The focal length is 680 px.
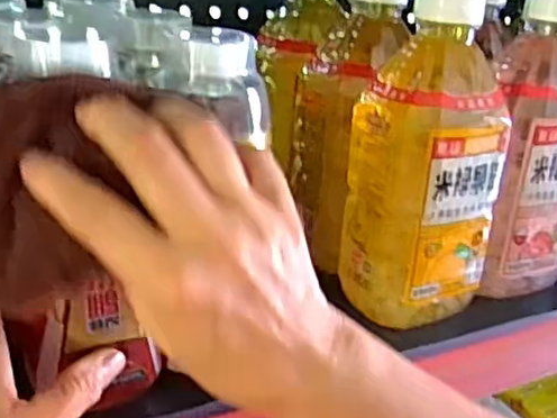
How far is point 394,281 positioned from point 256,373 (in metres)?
0.176

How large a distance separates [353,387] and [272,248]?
7.3 centimetres

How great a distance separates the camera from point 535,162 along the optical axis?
442 mm

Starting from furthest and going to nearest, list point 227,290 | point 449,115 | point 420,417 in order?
1. point 449,115
2. point 420,417
3. point 227,290

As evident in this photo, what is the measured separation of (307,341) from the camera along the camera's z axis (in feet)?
0.941

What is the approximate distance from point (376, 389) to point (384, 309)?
145mm

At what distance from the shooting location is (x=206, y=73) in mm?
349

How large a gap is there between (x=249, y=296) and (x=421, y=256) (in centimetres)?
17.5

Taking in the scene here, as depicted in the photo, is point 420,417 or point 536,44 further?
point 536,44

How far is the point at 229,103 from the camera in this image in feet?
1.178

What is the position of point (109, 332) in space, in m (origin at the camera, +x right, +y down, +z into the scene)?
(-0.084, 0.062, 0.345)

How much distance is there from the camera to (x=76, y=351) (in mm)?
341

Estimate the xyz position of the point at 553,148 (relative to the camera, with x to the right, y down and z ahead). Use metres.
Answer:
(0.181, -0.040, 0.441)

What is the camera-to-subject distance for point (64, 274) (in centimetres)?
28.2

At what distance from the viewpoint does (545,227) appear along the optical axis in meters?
0.470

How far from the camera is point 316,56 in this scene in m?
0.498

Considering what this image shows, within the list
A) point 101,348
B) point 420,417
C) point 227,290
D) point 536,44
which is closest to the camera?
point 227,290

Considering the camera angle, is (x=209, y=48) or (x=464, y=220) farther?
(x=464, y=220)

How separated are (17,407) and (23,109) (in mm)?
124

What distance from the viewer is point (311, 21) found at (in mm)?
530

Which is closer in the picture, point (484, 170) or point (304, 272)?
point (304, 272)

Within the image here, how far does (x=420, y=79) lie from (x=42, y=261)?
0.233 metres

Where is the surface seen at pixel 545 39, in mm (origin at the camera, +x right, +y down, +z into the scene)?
(173, -110, 440)
